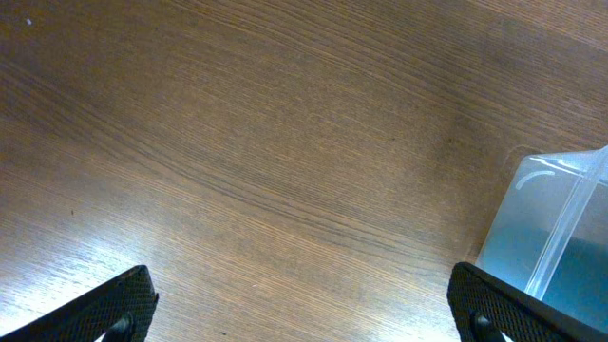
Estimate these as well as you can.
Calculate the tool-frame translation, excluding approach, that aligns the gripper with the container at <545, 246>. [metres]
0.170 right, 0.069 down
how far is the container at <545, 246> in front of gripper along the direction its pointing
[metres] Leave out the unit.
0.098
